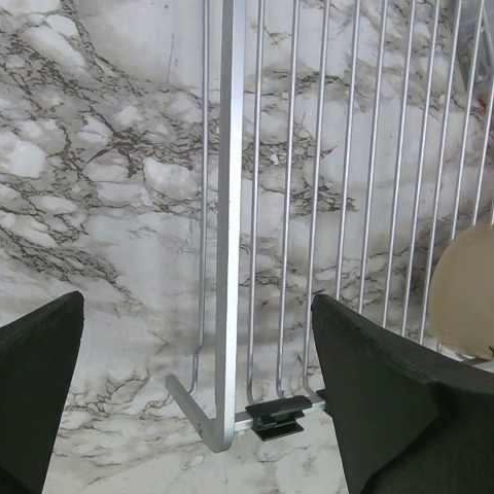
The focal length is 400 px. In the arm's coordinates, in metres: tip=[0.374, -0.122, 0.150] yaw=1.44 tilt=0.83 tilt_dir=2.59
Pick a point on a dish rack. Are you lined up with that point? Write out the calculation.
Dish rack: at (466, 64)
Spot straight below the gripper: (123, 256)
Error right in the image ≈ 0.312 m
Error up in the image ≈ 0.160 m
Image right, in the arm's axes = (cos(yaw), sin(yaw)) = (cos(1.44), sin(1.44)) = (0.130, 0.991)
Image up, in the arm's axes = (-sin(yaw), cos(yaw)) = (-0.991, 0.130)
Move = error right × image right + error up × image up = 0.312 × (0.130, 0.991) + 0.160 × (-0.991, 0.130) = (-0.118, 0.330) m
New position = tip + move = (0.374, -0.122) + (-0.118, 0.330) = (0.256, 0.208) m
Distance to move = √((-0.118)² + 0.330²) = 0.350 m
Lined up (within 0.02 m)? 0.350 ≥ 0.02, so no
